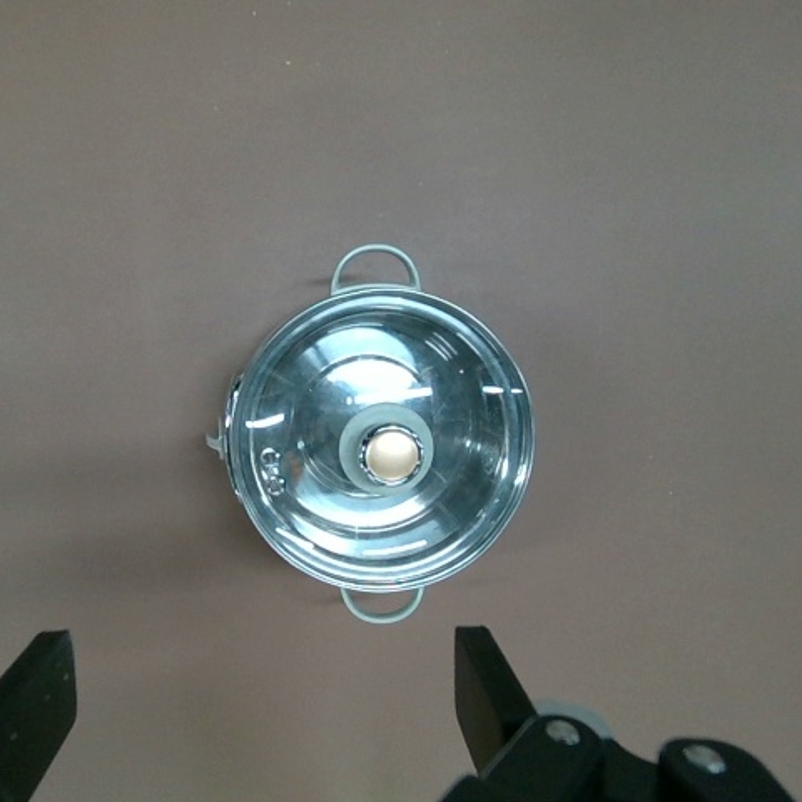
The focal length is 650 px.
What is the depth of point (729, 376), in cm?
63.9
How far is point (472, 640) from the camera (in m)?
0.142
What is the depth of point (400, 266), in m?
0.625
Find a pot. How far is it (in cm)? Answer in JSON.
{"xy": [373, 441], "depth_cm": 47.0}
